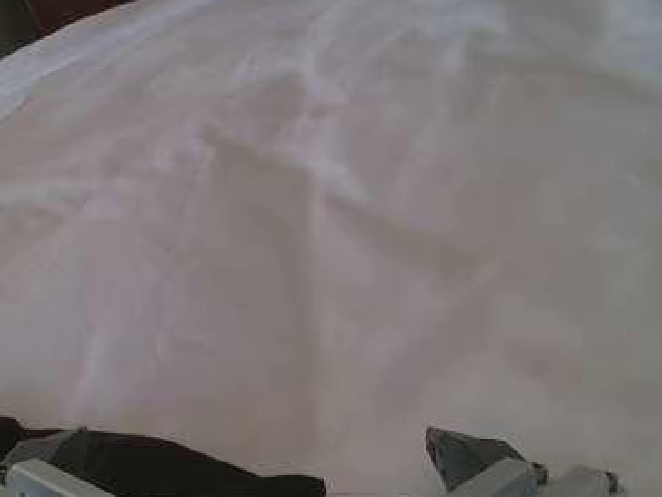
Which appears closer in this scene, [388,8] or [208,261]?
[208,261]

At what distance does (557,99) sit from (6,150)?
51.5cm

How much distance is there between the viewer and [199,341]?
1.026 feet

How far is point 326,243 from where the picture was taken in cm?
35.2

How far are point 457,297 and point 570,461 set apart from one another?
93mm

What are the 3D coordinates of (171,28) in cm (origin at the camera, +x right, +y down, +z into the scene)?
(-20.0, -27.7, 88.5)

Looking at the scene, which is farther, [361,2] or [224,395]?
[361,2]

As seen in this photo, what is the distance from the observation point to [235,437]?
261mm

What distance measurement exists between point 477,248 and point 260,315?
9.7 centimetres

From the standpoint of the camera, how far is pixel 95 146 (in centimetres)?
57.9

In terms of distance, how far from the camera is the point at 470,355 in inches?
10.32

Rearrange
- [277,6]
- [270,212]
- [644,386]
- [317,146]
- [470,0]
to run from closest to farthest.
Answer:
[644,386] → [270,212] → [317,146] → [470,0] → [277,6]

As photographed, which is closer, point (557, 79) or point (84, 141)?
point (557, 79)

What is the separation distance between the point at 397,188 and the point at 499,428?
0.551 feet

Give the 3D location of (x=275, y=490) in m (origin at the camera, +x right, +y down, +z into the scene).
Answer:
(-0.018, 0.076, 0.221)

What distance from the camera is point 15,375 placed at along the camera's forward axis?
32.3 centimetres

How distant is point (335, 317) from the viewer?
30.4cm

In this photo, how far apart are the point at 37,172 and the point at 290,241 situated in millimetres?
312

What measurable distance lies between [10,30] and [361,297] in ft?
10.186

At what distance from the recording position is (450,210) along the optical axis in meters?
0.341

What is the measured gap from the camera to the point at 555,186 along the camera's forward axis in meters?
0.332

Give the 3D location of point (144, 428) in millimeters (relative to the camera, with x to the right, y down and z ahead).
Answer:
(-74, 72, 274)

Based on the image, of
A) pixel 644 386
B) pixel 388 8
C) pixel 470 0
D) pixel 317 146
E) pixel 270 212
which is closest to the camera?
pixel 644 386
